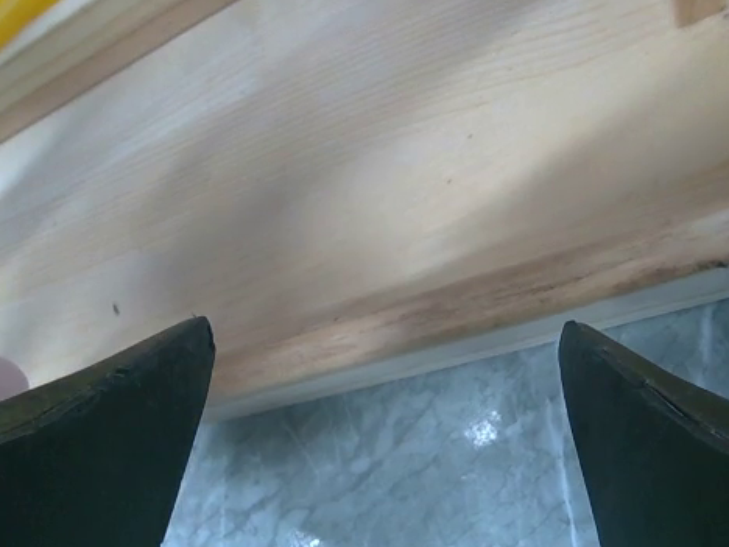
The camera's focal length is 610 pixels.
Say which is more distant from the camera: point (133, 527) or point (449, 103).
point (449, 103)
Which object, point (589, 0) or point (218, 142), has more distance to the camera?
point (218, 142)
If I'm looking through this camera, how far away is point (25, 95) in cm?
39.2 centimeters
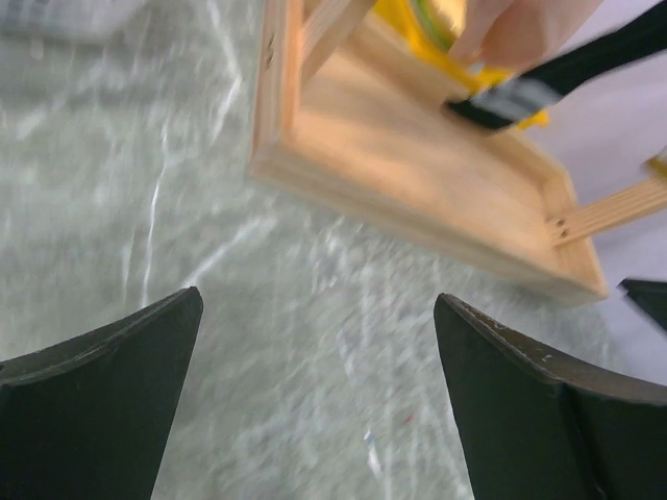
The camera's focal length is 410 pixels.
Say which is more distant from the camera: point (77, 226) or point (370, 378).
point (370, 378)
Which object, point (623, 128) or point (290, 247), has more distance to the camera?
point (623, 128)
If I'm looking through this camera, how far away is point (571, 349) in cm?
58.5 centimeters
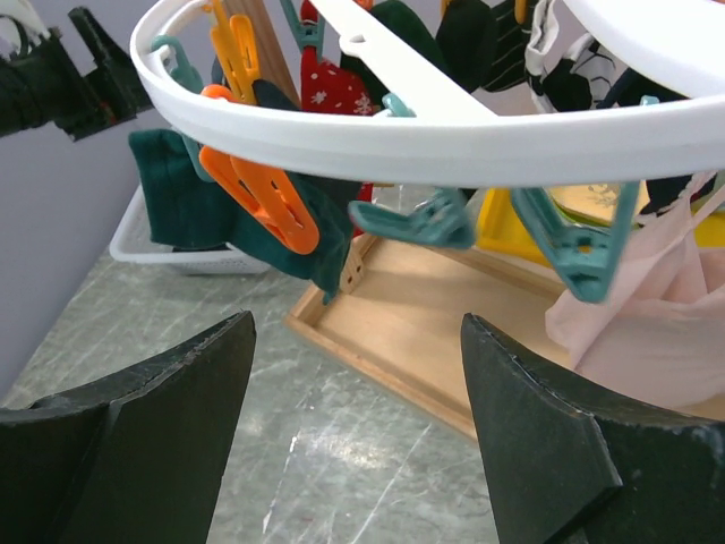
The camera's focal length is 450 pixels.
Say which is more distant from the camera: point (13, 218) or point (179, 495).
point (13, 218)
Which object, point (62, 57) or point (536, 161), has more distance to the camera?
point (62, 57)
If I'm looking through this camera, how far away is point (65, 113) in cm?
43.7 centimeters
